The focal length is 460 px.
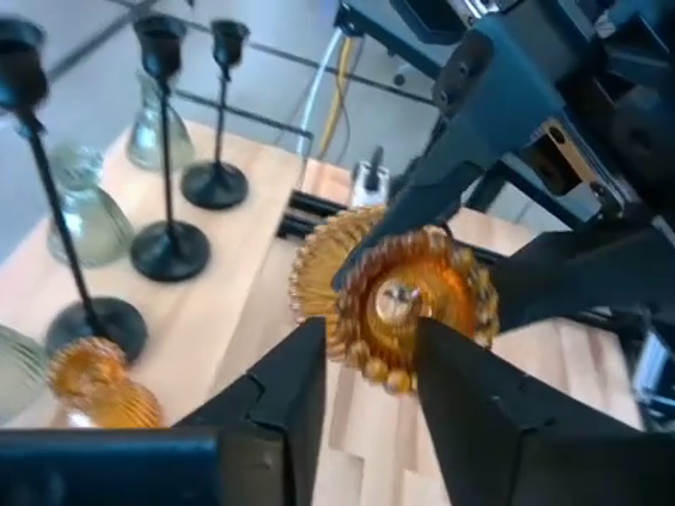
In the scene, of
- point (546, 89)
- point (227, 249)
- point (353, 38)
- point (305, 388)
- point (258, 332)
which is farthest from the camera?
point (353, 38)

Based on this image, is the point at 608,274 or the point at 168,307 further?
the point at 168,307

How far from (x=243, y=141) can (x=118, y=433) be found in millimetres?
523

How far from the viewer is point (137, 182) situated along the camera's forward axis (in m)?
0.460

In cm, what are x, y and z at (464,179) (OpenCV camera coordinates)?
(3.3, -1.9, 11.8)

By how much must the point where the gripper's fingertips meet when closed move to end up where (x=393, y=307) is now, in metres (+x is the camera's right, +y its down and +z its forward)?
(0.005, -0.006, 0.006)

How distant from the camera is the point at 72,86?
2041mm

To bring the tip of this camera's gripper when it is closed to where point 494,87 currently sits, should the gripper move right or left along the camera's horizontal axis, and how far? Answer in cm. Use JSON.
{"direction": "right", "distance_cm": 2.9}

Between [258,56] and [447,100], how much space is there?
2.678m

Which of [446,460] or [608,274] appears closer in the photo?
[446,460]

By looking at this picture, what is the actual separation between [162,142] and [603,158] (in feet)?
0.922

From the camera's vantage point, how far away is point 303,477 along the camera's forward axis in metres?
0.073

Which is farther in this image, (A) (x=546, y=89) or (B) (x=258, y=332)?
(B) (x=258, y=332)

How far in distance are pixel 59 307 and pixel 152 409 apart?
12.4 centimetres

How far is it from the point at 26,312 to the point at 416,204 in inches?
13.77

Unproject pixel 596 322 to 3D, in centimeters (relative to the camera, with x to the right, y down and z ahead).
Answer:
(38.9, 10.4, 68.2)

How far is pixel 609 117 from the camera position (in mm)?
117

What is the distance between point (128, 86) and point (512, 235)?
2.030m

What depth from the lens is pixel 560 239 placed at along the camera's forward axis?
0.129m

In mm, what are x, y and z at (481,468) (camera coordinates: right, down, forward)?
(23, 34, 71)

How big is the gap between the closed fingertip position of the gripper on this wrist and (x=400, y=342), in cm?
0.8

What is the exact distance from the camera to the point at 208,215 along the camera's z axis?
1.477 ft

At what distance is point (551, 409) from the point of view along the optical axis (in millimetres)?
63

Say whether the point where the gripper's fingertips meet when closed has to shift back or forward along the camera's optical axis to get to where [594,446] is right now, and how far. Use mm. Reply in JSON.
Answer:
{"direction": "back", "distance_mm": 64}

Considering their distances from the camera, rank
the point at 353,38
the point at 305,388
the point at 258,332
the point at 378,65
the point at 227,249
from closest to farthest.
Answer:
the point at 305,388 < the point at 227,249 < the point at 258,332 < the point at 353,38 < the point at 378,65

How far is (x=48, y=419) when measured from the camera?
0.302m

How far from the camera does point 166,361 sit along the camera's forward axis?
35.0 cm
